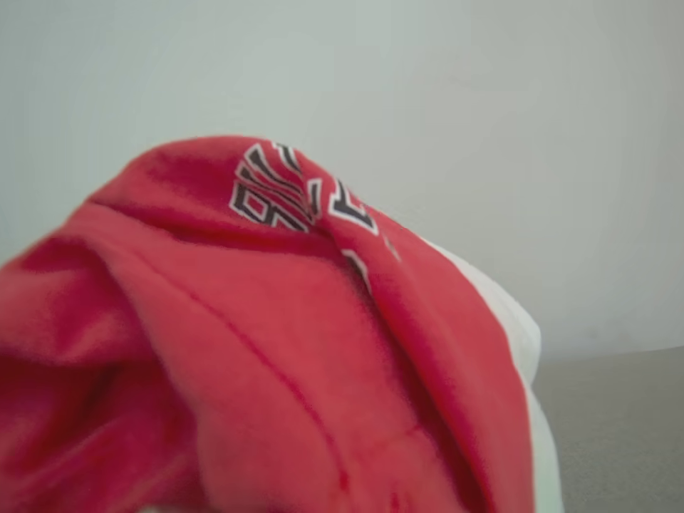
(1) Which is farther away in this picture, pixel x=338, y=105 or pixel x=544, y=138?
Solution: pixel x=544, y=138
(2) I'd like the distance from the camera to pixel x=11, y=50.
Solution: 51.2 centimeters
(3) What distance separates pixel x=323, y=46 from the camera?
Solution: 61.6 centimeters
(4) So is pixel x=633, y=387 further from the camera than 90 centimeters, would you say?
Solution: no
